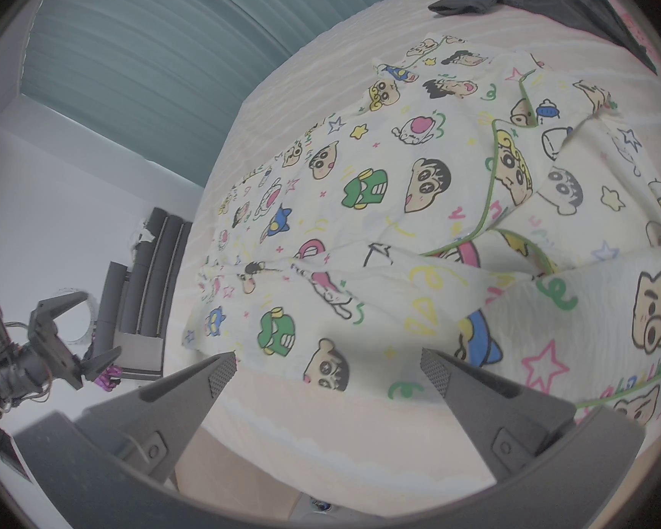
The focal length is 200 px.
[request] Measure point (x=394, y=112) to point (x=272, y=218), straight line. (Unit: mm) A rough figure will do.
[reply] 198
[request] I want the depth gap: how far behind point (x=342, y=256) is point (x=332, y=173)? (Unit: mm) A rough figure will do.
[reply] 62
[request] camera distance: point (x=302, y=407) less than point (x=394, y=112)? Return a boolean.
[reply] true
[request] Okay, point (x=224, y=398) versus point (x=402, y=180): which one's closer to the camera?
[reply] point (x=402, y=180)
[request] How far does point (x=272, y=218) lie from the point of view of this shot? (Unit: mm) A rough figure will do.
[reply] 249
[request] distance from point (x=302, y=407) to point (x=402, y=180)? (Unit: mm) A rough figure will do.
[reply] 210
